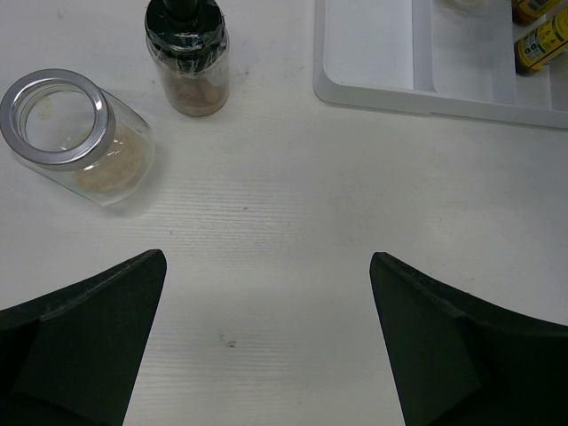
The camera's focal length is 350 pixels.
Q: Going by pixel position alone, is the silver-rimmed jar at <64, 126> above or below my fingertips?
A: Above
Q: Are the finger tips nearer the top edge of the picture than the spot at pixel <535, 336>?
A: Yes
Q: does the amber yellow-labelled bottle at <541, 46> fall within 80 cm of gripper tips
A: Yes
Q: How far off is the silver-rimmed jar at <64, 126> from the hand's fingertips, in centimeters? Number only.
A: 18.0
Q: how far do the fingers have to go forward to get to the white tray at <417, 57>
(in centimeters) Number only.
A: 30.9
